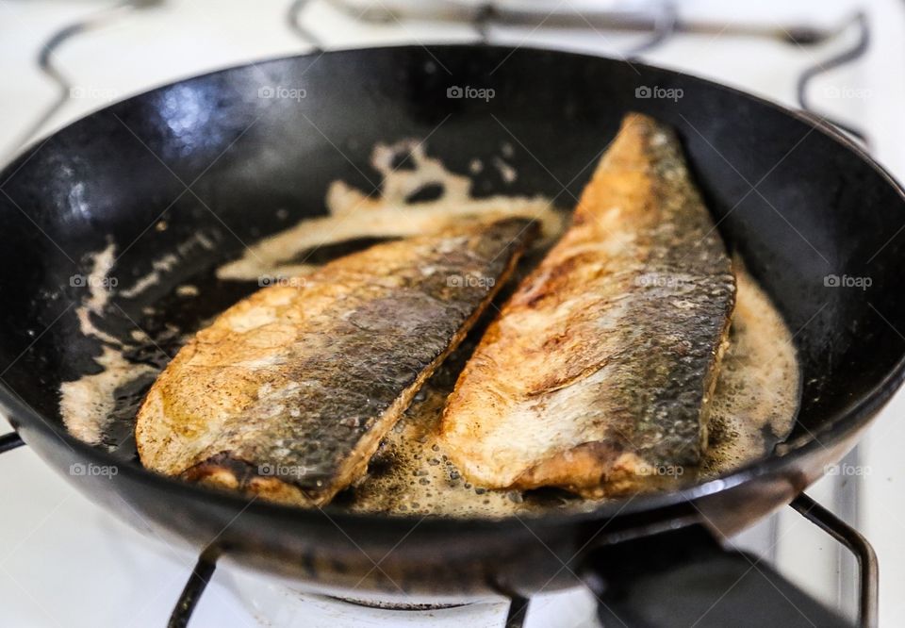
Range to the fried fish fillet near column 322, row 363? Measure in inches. Close to 14.6 in.
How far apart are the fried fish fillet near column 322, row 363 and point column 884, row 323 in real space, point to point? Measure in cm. Estimated: 16.6 cm.
